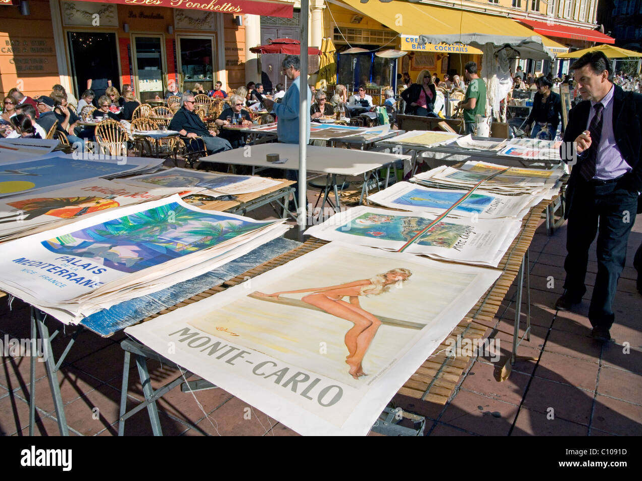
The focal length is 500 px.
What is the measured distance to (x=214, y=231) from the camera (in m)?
2.15

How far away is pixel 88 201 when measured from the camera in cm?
252

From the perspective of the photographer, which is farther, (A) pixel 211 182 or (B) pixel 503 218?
(A) pixel 211 182

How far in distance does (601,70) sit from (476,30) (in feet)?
52.1

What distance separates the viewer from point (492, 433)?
2298 millimetres

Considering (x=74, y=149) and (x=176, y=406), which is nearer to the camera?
(x=176, y=406)

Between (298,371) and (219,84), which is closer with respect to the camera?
(298,371)

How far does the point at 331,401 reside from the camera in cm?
111

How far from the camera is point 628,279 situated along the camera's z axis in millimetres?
4040

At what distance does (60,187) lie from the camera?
9.24 ft

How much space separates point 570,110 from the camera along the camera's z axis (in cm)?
311

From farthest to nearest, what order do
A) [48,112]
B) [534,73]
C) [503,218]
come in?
[534,73], [48,112], [503,218]

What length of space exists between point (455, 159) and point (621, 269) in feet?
11.6

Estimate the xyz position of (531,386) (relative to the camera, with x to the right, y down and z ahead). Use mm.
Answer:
(1130, 783, 2654)

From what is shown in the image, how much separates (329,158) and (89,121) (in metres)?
5.61

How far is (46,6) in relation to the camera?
34.3ft

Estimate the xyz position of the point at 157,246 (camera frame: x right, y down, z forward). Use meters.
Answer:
(-0.65, 0.02, 1.97)

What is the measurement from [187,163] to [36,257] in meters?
6.01

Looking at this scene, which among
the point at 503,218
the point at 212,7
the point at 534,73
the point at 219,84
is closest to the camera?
the point at 503,218

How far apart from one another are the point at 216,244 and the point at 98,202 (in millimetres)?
908

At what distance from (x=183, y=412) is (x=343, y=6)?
44.8 ft

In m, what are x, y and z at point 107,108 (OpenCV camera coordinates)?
(-3.79, -2.36, 8.85)

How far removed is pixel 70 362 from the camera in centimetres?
286
